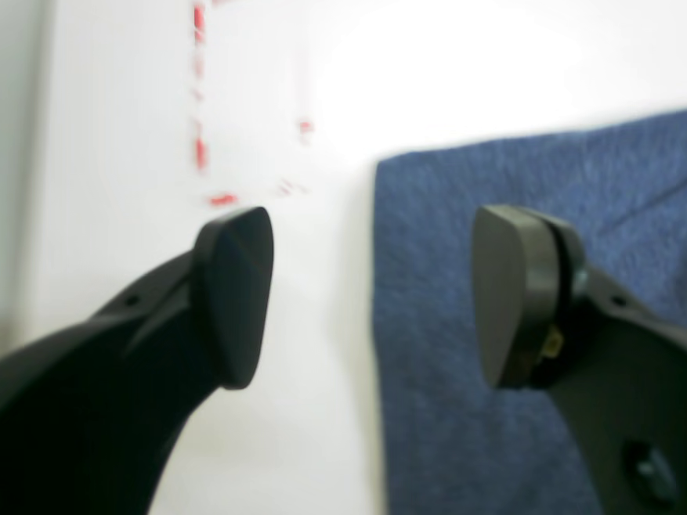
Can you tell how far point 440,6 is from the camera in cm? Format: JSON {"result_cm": 22.8}
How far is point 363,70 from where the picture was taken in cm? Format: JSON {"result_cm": 24.2}
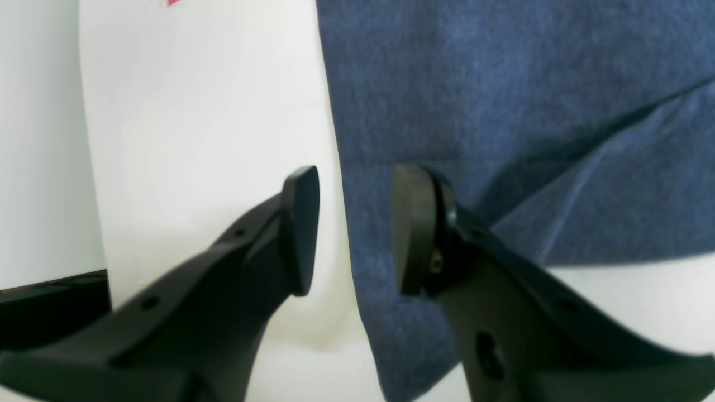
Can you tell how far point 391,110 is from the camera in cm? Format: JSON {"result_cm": 18.1}
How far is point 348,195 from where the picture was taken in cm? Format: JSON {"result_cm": 19.5}
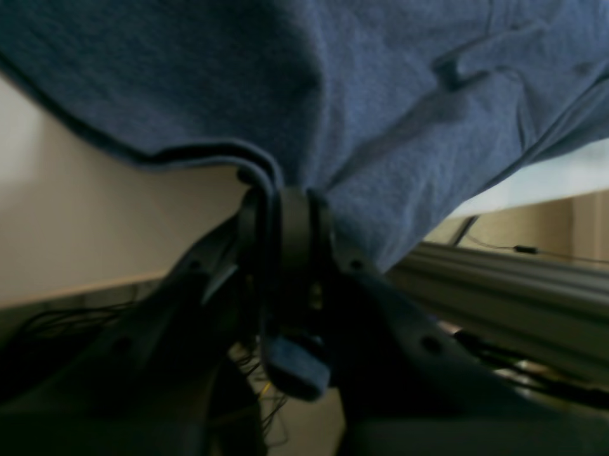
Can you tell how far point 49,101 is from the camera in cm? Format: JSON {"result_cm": 13.5}
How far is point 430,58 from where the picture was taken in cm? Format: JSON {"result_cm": 20.5}
